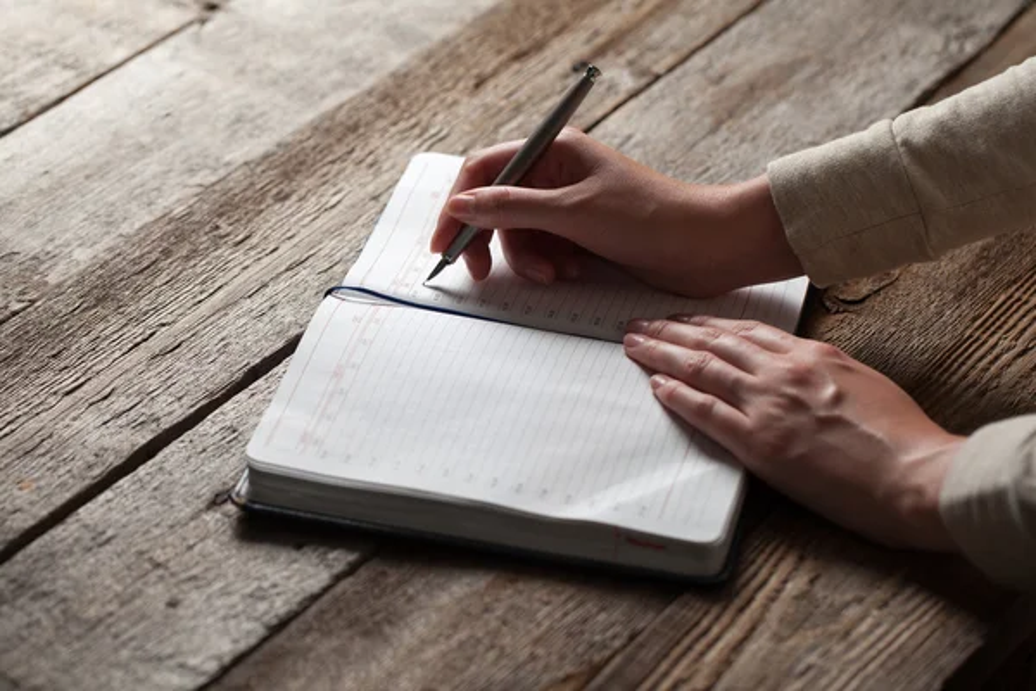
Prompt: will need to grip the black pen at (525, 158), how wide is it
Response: 9 mm

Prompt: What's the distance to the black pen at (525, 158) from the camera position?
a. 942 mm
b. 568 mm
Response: a

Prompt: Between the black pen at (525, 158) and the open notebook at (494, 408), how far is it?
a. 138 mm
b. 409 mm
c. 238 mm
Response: a

